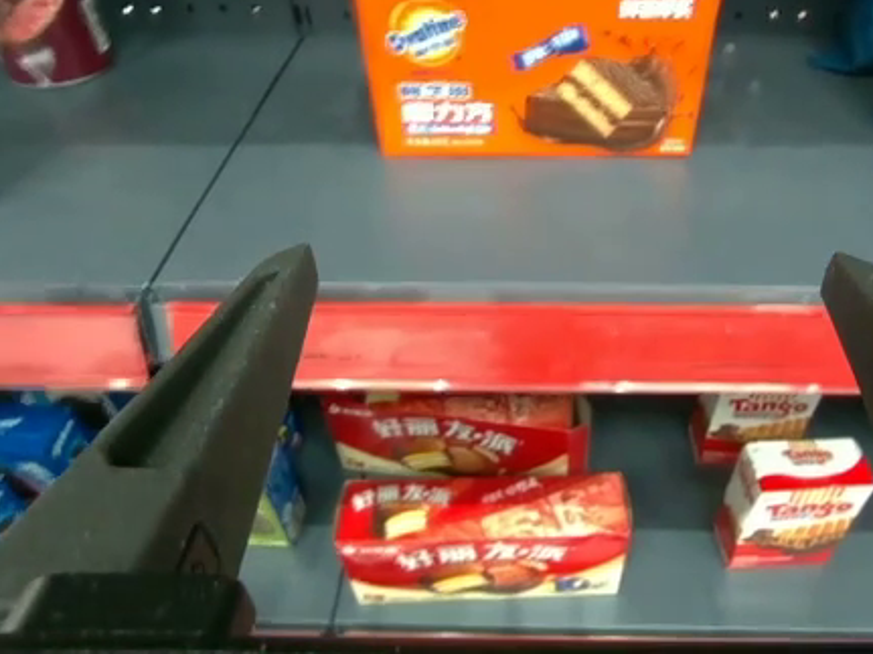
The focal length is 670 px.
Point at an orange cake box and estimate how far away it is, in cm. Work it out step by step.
Pixel: (537, 47)
Edges: (363, 50), (709, 50)
Span in the image = 709 - 363 = 346 px
True span ≈ 18.0 cm
Depth = focal length * true span / span in the image = 670 * 18.0 / 346 = 34.9 cm
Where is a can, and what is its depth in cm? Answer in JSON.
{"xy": [33, 7], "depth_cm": 41.0}
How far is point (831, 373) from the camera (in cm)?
29.4
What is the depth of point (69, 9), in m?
0.424
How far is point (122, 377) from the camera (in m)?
0.307
